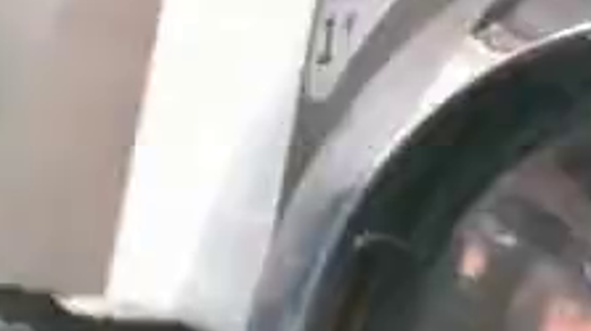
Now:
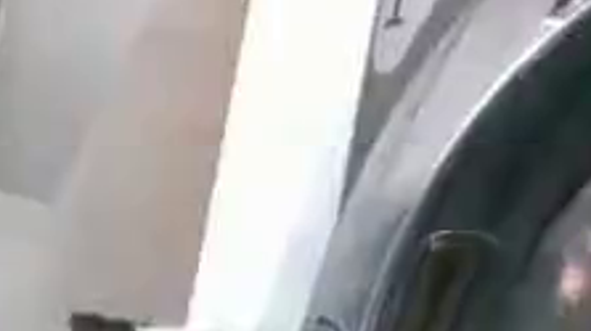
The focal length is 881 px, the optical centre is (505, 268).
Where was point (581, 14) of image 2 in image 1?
[468, 81]
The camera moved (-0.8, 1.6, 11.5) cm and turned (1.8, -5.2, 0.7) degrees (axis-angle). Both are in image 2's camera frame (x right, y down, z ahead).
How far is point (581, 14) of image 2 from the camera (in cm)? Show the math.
Match in image 1: (468, 81)
Lens distortion: small
With the camera's turn undone = (468, 81) rotated by (-1.8, 5.2, -0.7) degrees = (546, 110)
Shift in y = 110 − 14 = 96 px
Pixels from centre = 110 − 268 = -158 px
Depth = (focal length × move down − pixels from centre × move ahead) / shift = (881 × 1.6 − (-158) × 11.5) / 96 = (1409.6 − (-1817)) / 96 = 3226.6 / 96 = 33.6 cm
